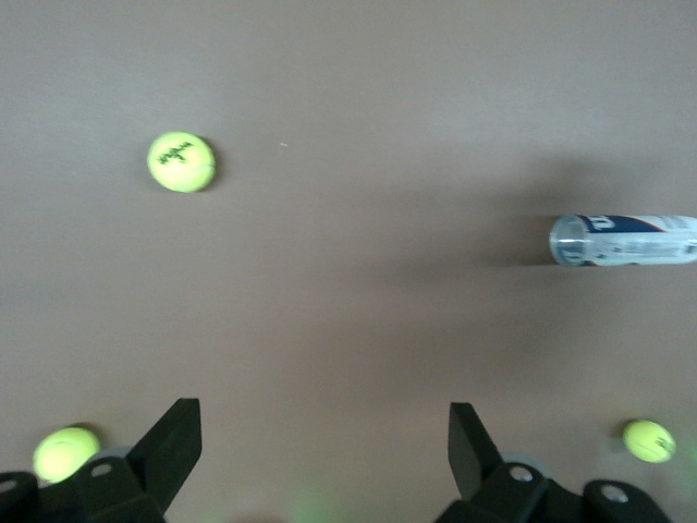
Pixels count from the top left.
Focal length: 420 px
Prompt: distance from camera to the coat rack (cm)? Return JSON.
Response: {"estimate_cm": null}

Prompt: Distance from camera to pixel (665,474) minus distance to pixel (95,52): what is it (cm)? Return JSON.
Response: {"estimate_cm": 33.4}

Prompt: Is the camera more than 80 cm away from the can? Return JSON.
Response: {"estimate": false}

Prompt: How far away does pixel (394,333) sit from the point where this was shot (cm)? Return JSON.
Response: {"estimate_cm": 63.3}

